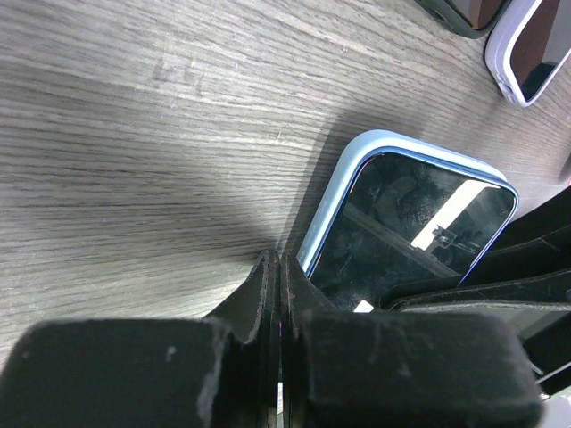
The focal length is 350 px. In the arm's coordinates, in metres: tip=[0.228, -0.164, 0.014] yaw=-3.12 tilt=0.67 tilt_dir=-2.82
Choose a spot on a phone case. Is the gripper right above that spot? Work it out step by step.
Phone case: at (516, 17)
Going straight down, the gripper lands at: (272, 252)
Offset right in the image ~ 0.125 m
Offset up in the image ~ 0.080 m
Image right, in the arm's axes = (cos(yaw), sin(yaw)) = (cos(-3.12), sin(-3.12)) = (-1.000, -0.022)
Image up, in the arm's axes = (-sin(yaw), cos(yaw)) = (0.022, -1.000)
Move = offset right * image right + offset up * image up = 0.125 * (-1.000, -0.022) + 0.080 * (0.022, -1.000) = (-0.123, -0.083) m
Target = tip + move = (0.228, -0.164) + (-0.123, -0.083) = (0.105, -0.247) m
Distance to move = sqrt((-0.123)**2 + (-0.083)**2) = 0.148 m
Lined up (within 0.02 m)? 0.148 >= 0.02, so no
